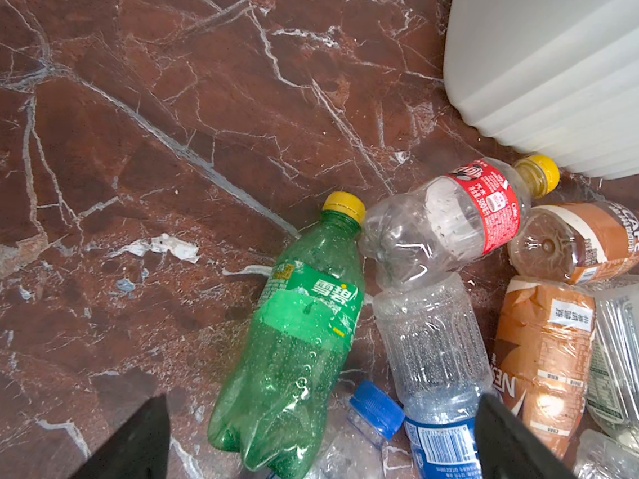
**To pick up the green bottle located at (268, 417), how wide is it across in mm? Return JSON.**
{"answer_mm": 58}

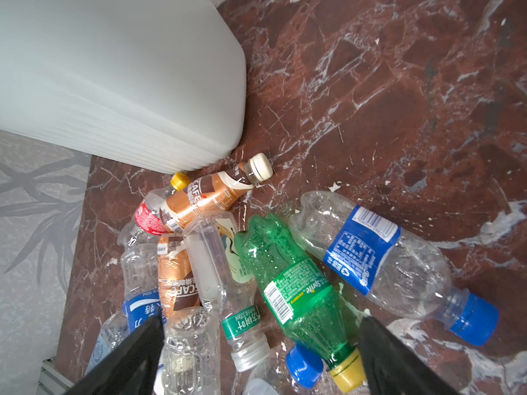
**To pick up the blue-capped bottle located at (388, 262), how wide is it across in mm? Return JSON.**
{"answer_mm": 62}

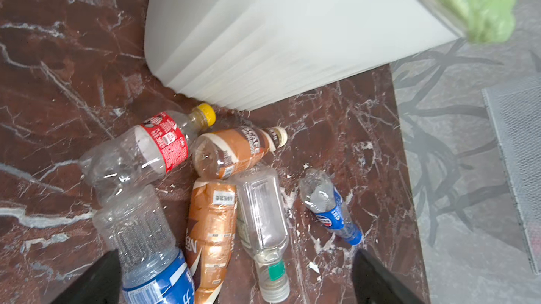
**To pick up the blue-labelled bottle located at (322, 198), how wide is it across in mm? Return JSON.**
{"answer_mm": 51}

